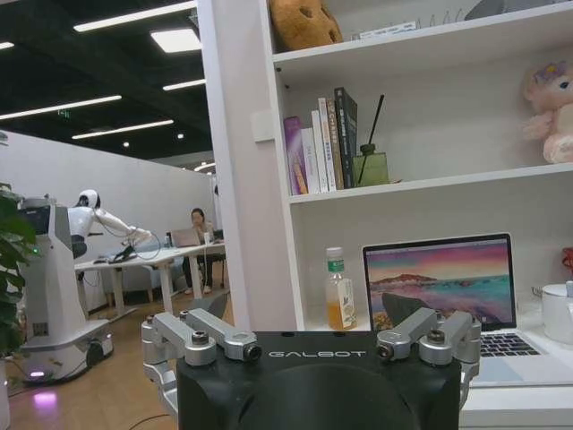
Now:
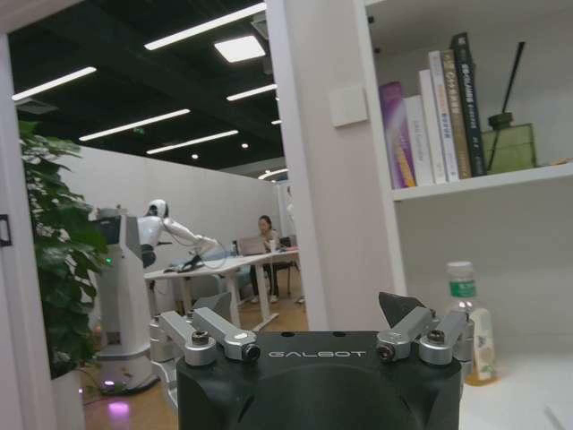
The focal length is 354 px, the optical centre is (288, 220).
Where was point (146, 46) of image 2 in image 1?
[75, 27]
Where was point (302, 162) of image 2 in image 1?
[228, 170]
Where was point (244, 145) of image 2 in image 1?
[180, 136]
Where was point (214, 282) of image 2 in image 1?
[146, 273]
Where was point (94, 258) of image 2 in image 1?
[21, 248]
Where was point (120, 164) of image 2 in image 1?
[45, 151]
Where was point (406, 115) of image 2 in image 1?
[301, 141]
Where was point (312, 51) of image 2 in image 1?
[238, 79]
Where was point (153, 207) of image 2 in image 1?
[84, 197]
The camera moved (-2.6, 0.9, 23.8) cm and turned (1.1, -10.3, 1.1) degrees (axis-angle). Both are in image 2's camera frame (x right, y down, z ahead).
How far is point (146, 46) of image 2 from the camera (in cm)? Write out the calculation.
In image 1: (75, 27)
Lens distortion: small
Corrected for the turn = (75, 27) rotated by (-1.1, 10.3, -1.1) degrees = (152, 55)
Disparity in y = 55 - 46 = 9 px, too small to triangulate
Depth ≈ 461.3 cm
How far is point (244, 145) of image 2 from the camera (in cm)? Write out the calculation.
In image 1: (180, 136)
Lens distortion: small
Corrected for the turn = (180, 136) rotated by (-1.1, 10.3, -1.1) degrees = (245, 148)
Disparity in y = 148 - 145 = 3 px, too small to triangulate
Depth ≈ 691.5 cm
